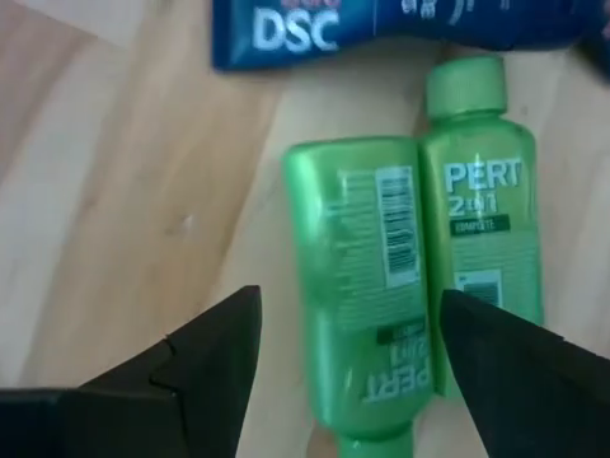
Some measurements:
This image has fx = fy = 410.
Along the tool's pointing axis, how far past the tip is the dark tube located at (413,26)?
0.8in
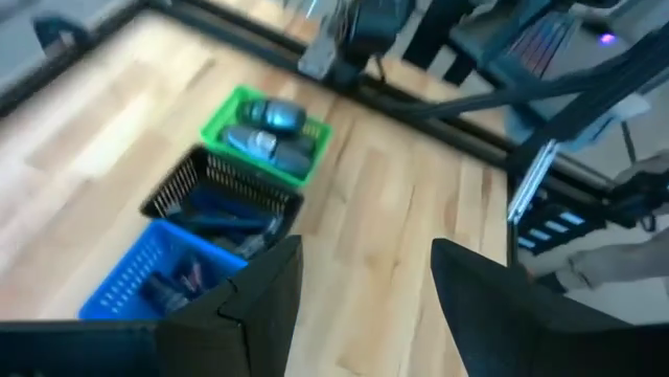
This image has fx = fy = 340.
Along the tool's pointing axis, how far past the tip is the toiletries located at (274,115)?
13.9in
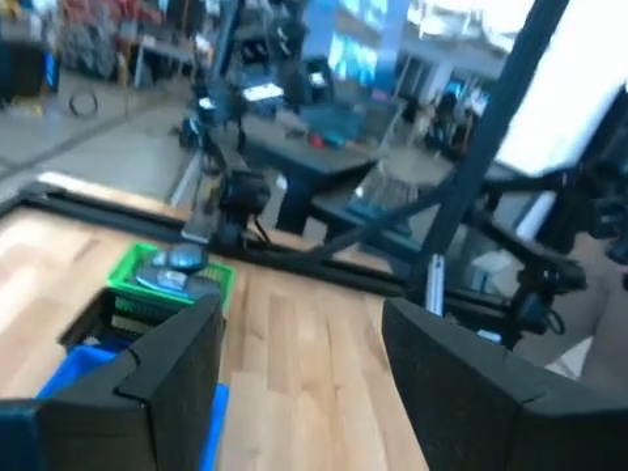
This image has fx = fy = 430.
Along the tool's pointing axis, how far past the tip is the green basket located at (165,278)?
14.7in
